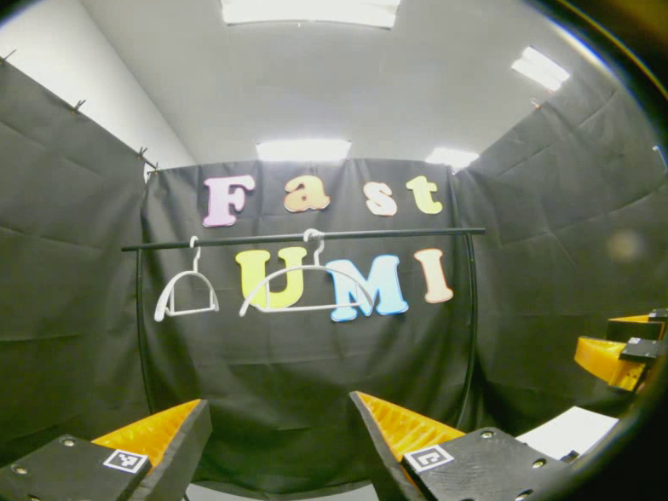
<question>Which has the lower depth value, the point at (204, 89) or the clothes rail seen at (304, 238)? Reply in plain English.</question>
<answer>the clothes rail seen at (304, 238)</answer>
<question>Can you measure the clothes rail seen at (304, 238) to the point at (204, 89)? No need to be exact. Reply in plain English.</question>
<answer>roughly 2.36 m</answer>
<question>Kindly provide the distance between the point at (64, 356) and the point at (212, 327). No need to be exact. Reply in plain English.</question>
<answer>Roughly 0.65 m.</answer>
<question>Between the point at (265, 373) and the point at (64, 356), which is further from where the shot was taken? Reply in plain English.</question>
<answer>The farther one is the point at (265, 373).</answer>
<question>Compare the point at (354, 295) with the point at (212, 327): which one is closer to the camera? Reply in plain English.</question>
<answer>It's the point at (212, 327).</answer>
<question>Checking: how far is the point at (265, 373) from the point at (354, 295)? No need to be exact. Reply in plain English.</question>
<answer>Around 0.54 m, point to point.</answer>
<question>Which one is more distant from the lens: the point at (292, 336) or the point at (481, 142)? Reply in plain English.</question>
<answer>It would be the point at (481, 142).</answer>
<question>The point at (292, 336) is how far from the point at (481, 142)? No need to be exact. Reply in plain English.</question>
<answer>They're about 3.17 m apart.</answer>
